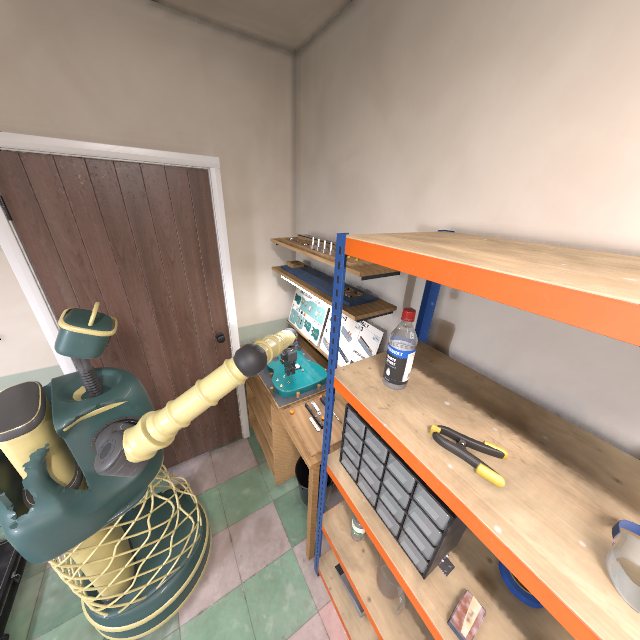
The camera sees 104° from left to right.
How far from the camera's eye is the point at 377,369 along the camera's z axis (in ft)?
2.744

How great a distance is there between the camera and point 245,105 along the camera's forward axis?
1360mm

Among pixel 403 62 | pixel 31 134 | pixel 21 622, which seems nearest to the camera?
pixel 403 62

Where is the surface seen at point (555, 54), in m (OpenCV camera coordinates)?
(0.535, -0.604, 0.570)

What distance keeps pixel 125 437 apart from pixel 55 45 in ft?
4.958

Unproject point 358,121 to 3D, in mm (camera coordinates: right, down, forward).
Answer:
(169, -871, 1100)

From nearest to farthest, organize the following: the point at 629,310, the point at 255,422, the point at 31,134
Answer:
the point at 629,310, the point at 31,134, the point at 255,422

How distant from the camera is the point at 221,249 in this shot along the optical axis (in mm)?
1469

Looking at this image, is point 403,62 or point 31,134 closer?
point 403,62

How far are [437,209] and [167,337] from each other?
1.557 metres

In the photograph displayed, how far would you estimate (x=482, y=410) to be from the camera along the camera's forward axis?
688 mm

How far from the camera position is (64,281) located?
1.176m

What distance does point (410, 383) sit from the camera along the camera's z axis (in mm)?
778

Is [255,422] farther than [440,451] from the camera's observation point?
Yes

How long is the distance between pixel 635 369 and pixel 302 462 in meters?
1.713

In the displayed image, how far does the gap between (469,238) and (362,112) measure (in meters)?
0.802

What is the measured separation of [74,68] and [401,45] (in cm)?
129.3

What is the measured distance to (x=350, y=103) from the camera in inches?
44.07

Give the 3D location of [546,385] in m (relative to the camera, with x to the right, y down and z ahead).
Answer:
(0.637, 0.184, 0.705)

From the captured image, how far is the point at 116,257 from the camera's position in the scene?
1.242 meters

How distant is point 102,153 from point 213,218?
490mm

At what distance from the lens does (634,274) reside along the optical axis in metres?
0.362
